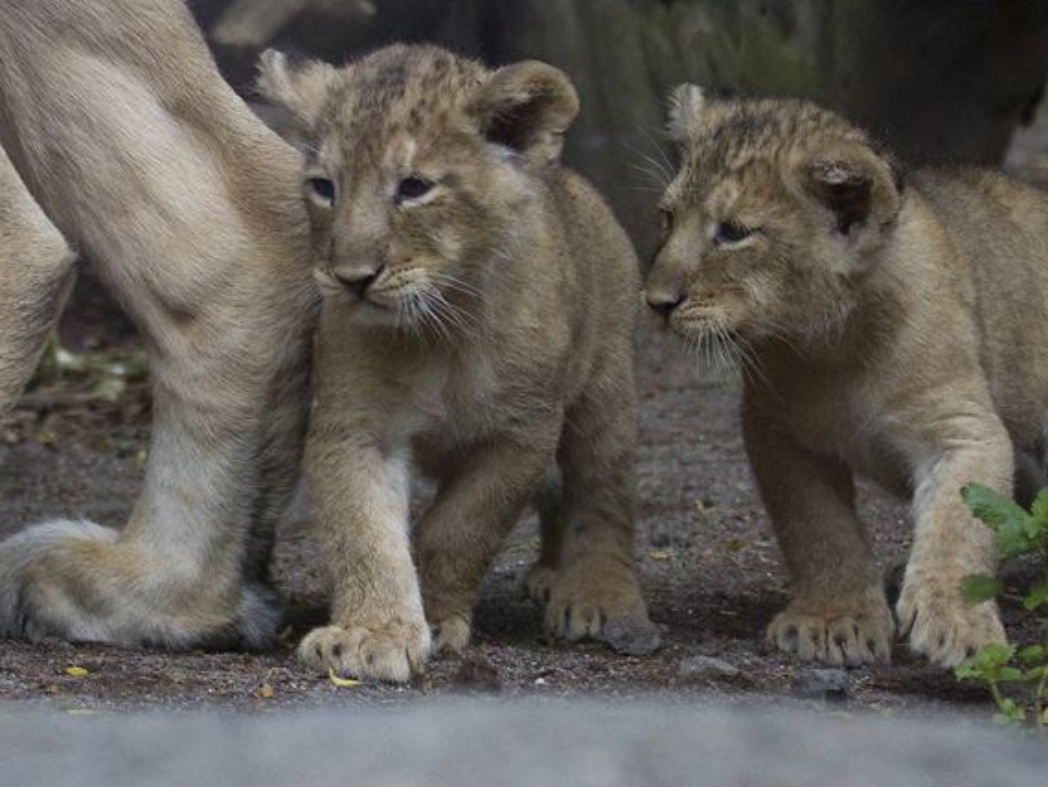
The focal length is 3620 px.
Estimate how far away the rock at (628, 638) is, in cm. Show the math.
Edge pixels: (597, 638), (662, 639)
Physical size ≈ 13.6 cm
Size in the image = sqrt((662 - 597)^2 + (639 - 638)^2) = 65 px
Distance = focal length * physical size / size in the image = 3620 * 13.6 / 65 = 757.4 cm
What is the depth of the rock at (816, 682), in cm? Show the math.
Edge pixels: (790, 684), (850, 690)
Physical size ≈ 11.4 cm
Size in the image = sqrt((850 - 790)^2 + (690 - 684)^2) = 60 px
Distance = focal length * physical size / size in the image = 3620 * 11.4 / 60 = 687.8 cm
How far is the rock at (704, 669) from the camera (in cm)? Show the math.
Edge pixels: (677, 667), (739, 670)
Physical size ≈ 12.4 cm
Size in the image = sqrt((739 - 677)^2 + (670 - 667)^2) = 62 px
Distance = focal length * physical size / size in the image = 3620 * 12.4 / 62 = 724.0 cm
